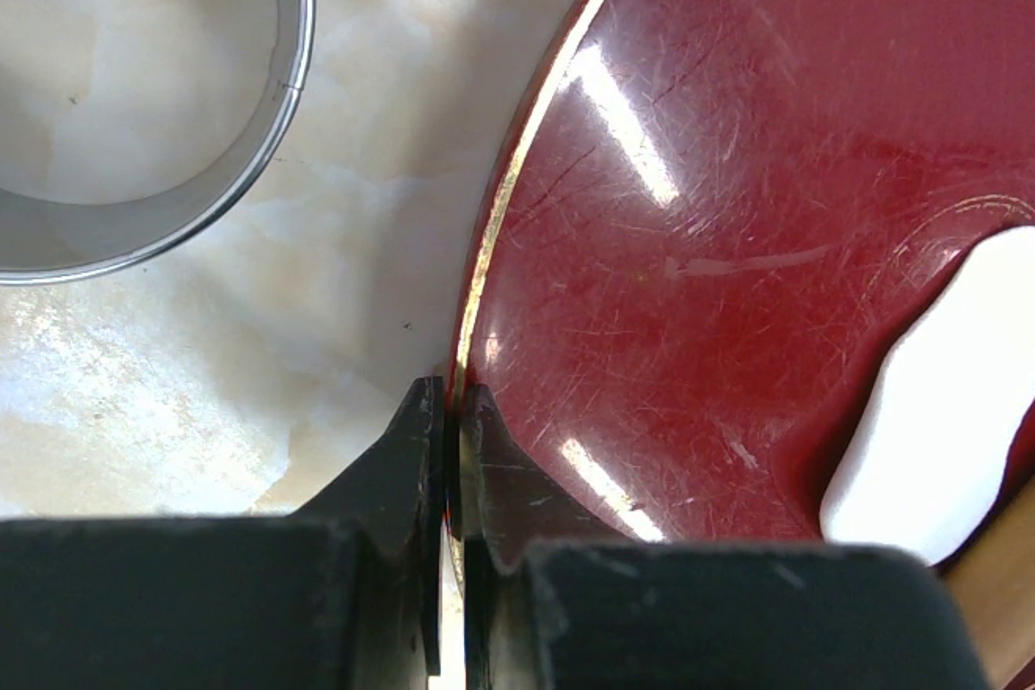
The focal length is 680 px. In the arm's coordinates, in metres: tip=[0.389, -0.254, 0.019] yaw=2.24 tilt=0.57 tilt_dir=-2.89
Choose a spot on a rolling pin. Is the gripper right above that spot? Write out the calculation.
Rolling pin: at (1027, 576)
Where the gripper would land: (450, 401)
Error right in the picture: about 0.170 m
Error up in the picture: about -0.070 m
Picture right, in the arm's axes = (cos(yaw), sin(yaw)) = (cos(2.24), sin(2.24)) = (-0.620, 0.784)
Picture up, in the arm's axes = (-sin(yaw), cos(yaw)) = (-0.784, -0.620)
Move = error right * picture right + error up * picture up = 0.170 * (-0.620, 0.784) + (-0.070) * (-0.784, -0.620) = (-0.051, 0.177) m
Target = tip + move = (0.389, -0.254) + (-0.051, 0.177) = (0.338, -0.077) m
Distance to move = sqrt((-0.051)^2 + 0.177^2) = 0.184 m
Lined up (within 0.02 m)? 0.184 >= 0.02, so no
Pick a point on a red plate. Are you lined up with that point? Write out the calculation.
Red plate: at (814, 105)
Where the gripper would land: (450, 401)
Error right in the picture: about 0.080 m
Error up in the picture: about 0.062 m
Picture right, in the arm's axes = (cos(yaw), sin(yaw)) = (cos(2.24), sin(2.24)) = (-0.620, 0.784)
Picture up, in the arm's axes = (-sin(yaw), cos(yaw)) = (-0.784, -0.620)
Move = error right * picture right + error up * picture up = 0.080 * (-0.620, 0.784) + 0.062 * (-0.784, -0.620) = (-0.098, 0.024) m
Target = tip + move = (0.389, -0.254) + (-0.098, 0.024) = (0.291, -0.230) m
Distance to move = sqrt((-0.098)^2 + 0.024^2) = 0.101 m
Lined up (within 0.02 m)? 0.101 >= 0.02, so no
